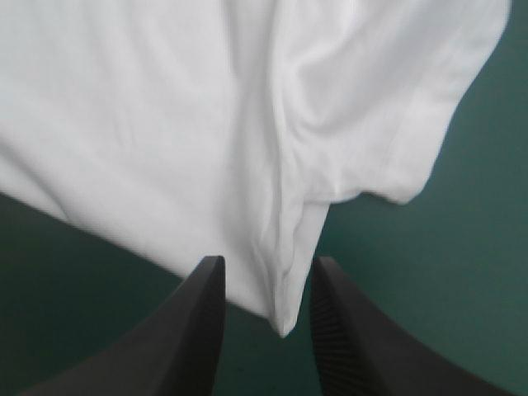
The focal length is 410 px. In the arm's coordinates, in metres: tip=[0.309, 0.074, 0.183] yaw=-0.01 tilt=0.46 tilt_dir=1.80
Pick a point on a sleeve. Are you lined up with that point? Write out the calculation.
Sleeve: at (378, 72)
Going straight down, the gripper lands at: (283, 256)
Error right in the image ≈ 0.046 m
Error up in the image ≈ 0.092 m
Image right, in the arm's axes = (cos(yaw), sin(yaw)) = (cos(-0.01), sin(-0.01)) = (1.000, -0.010)
Image up, in the arm's axes = (-sin(yaw), cos(yaw)) = (0.010, 1.000)
Move = error right × image right + error up × image up = 0.046 × (1.000, -0.010) + 0.092 × (0.010, 1.000) = (0.047, 0.092) m
New position = tip + move = (0.309, 0.074) + (0.047, 0.092) = (0.356, 0.166) m
Length of the move = √(0.047² + 0.092²) = 0.103 m
Lined up (within 0.02 m)? 0.103 ≥ 0.02, so no
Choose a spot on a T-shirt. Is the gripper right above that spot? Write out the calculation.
T-shirt: at (187, 131)
Going straight down, the gripper lands at: (283, 256)
Error right in the image ≈ -0.054 m
Error up in the image ≈ 0.064 m
Image right, in the arm's axes = (cos(yaw), sin(yaw)) = (cos(-0.01), sin(-0.01)) = (1.000, -0.010)
Image up, in the arm's axes = (-sin(yaw), cos(yaw)) = (0.010, 1.000)
Move = error right × image right + error up × image up = -0.054 × (1.000, -0.010) + 0.064 × (0.010, 1.000) = (-0.053, 0.065) m
New position = tip + move = (0.309, 0.074) + (-0.053, 0.065) = (0.256, 0.139) m
Length of the move = √((-0.053)² + 0.065²) = 0.084 m
Lined up (within 0.02 m)? 0.084 ≥ 0.02, so no
